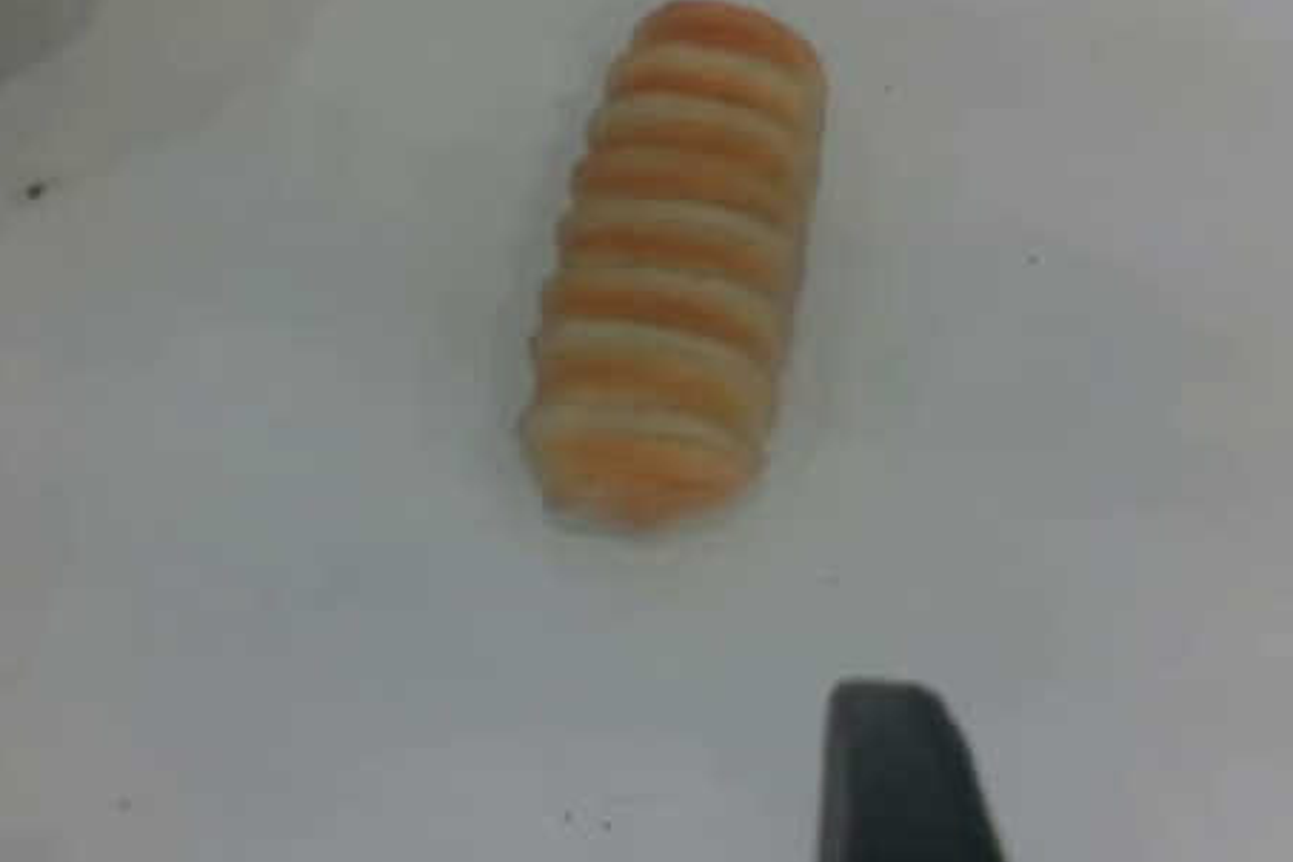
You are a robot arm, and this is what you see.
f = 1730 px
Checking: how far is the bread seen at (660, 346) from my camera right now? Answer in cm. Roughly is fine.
42 cm
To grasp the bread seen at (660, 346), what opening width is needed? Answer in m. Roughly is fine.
0.06 m
